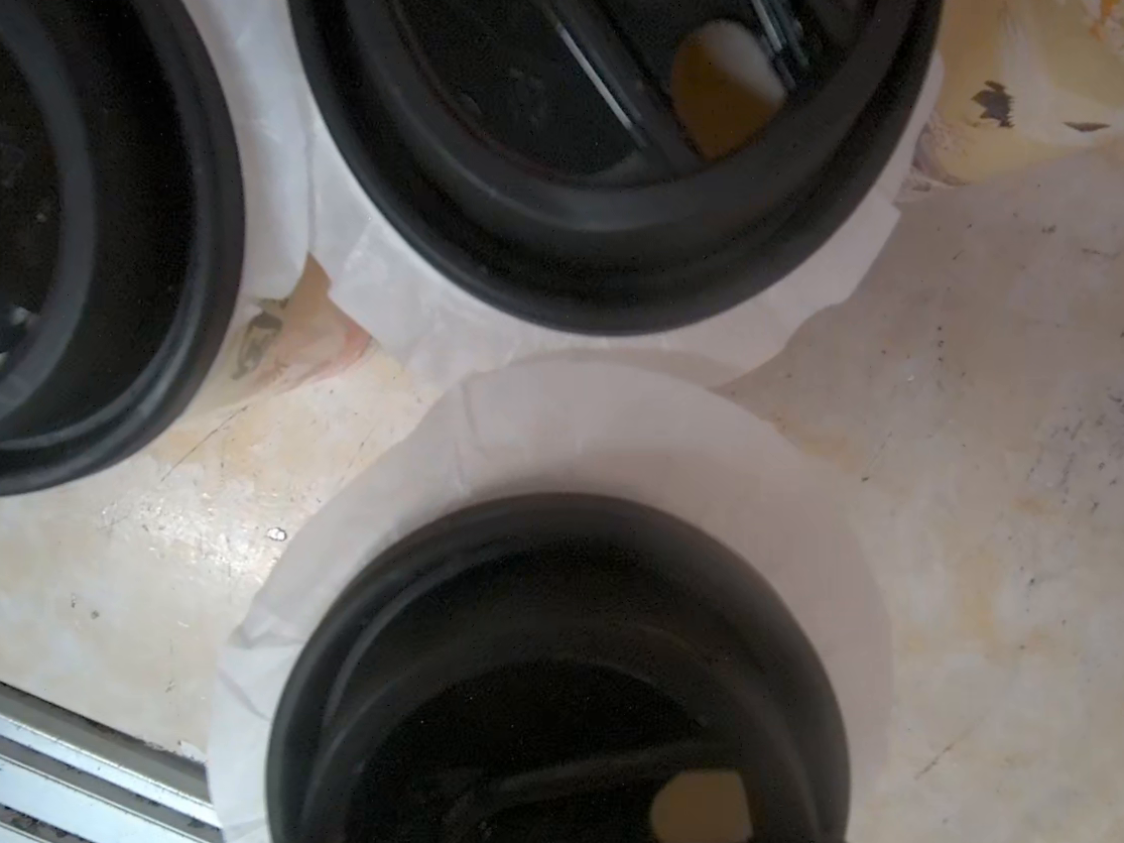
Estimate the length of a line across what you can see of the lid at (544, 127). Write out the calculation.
Actual size ≈ 8.1 cm
Edges: (328, 127), (903, 127)
Size in the image = 903 - 328 = 575 px
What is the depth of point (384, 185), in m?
0.09
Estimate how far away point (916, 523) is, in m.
0.29
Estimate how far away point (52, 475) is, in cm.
11.1
